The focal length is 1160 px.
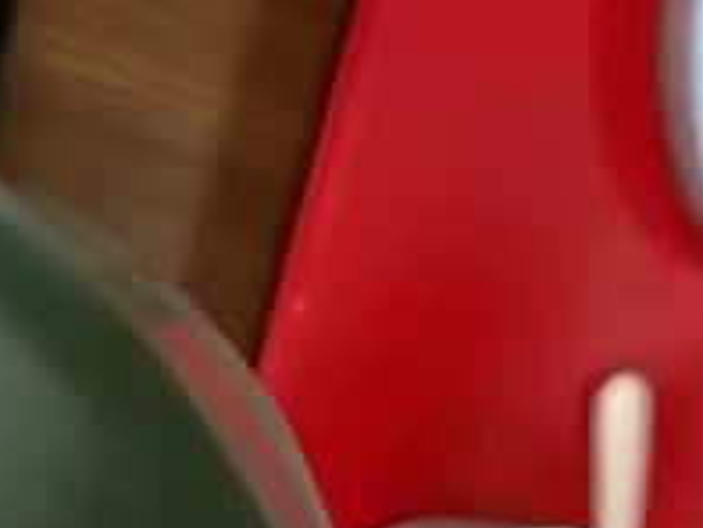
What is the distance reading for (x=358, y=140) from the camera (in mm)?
298

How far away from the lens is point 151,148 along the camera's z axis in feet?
0.867

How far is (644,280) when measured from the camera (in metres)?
0.381

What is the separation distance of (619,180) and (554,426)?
0.080 m

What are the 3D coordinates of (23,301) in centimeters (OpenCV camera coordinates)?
(-3.5, 0.4, 12.2)

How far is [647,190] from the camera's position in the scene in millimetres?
375

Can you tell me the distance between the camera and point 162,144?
265 millimetres

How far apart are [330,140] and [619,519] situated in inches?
6.74

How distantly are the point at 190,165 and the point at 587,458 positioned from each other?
0.577ft

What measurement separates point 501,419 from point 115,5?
0.169 m

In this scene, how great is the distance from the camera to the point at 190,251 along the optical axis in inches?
10.79

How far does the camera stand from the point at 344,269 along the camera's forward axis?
30.1 centimetres

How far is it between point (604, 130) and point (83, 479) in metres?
0.264

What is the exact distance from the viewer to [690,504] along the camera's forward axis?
1.364ft

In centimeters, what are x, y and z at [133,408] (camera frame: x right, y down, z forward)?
(-2.2, 1.5, 12.0)

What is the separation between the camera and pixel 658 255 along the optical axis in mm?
384

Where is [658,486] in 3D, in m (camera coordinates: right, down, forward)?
(0.106, 0.077, 0.401)

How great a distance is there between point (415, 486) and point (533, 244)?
0.261ft

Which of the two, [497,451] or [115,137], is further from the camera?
[497,451]
